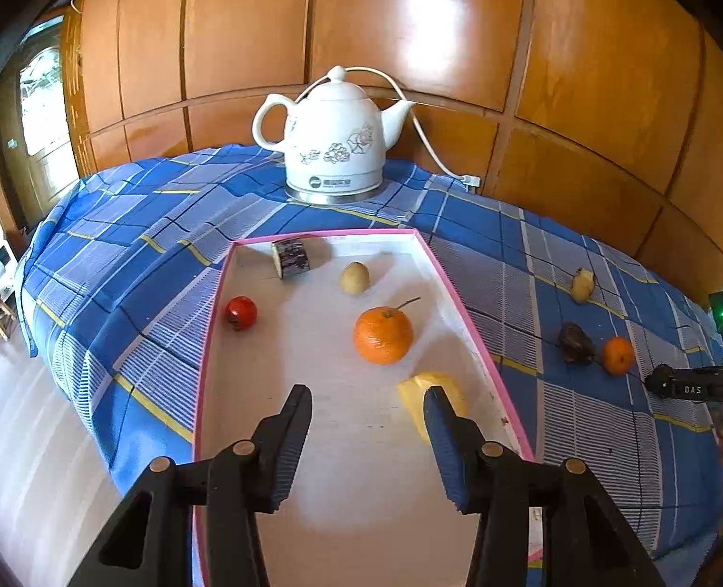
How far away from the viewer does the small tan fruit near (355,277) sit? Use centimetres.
That's 25.4 centimetres.
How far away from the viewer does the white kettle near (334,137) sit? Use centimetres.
That's 33.8 centimetres.
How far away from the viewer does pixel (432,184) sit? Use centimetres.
That's 48.9 centimetres.
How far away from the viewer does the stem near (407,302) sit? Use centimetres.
That's 25.6 centimetres.
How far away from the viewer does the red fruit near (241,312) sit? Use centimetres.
That's 21.0 centimetres.
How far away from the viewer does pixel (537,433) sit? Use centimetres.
That's 17.0 centimetres.
